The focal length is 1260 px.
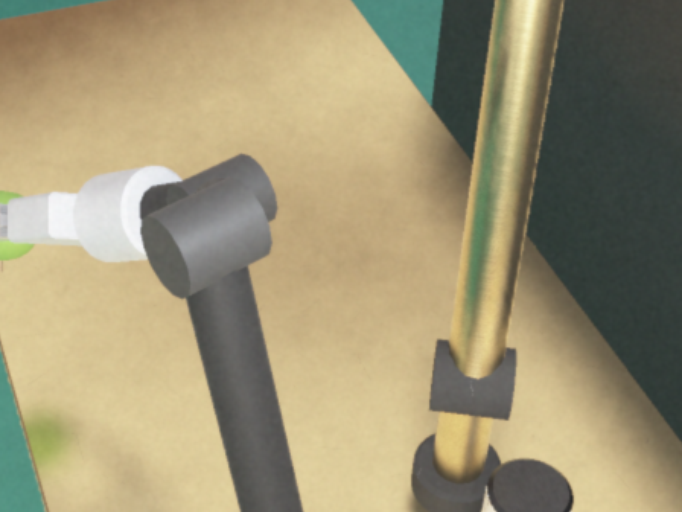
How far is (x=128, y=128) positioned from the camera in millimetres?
1459

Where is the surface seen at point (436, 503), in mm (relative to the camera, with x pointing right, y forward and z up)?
(80, 1079, -209)

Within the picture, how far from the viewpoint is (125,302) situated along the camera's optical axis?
49.61 inches

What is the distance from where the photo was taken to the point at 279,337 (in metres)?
1.235

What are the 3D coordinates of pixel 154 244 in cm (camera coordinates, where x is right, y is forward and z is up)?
(-11.2, 75.6, 0.7)

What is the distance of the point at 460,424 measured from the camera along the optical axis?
102.5cm

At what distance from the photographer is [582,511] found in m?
1.105

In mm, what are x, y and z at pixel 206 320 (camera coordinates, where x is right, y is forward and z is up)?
(-82, 772, -39)

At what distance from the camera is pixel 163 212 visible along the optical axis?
74.3 centimetres

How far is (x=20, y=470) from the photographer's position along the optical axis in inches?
75.30

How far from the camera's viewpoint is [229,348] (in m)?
0.780

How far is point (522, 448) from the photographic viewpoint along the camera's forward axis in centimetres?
115.1
